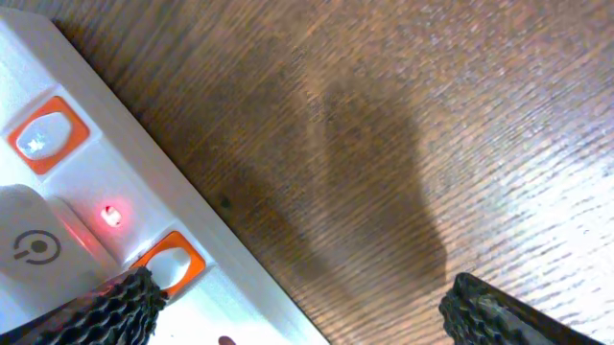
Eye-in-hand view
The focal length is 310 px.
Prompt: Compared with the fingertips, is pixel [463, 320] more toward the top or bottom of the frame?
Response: Bottom.

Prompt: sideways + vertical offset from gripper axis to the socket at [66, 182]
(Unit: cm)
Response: Left 7.3 centimetres, up 2.9 centimetres.

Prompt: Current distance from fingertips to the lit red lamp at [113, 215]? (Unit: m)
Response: 0.063 metres.

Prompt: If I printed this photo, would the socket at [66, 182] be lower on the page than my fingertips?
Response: No.

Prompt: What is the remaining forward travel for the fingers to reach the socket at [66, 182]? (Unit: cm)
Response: 1.3 centimetres.

